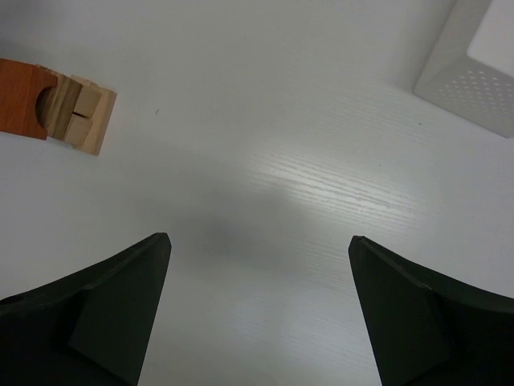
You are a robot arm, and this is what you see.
The range from the camera to the white perforated box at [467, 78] is 10.7 inches.
For alignment with the white perforated box, the direction of travel is right.
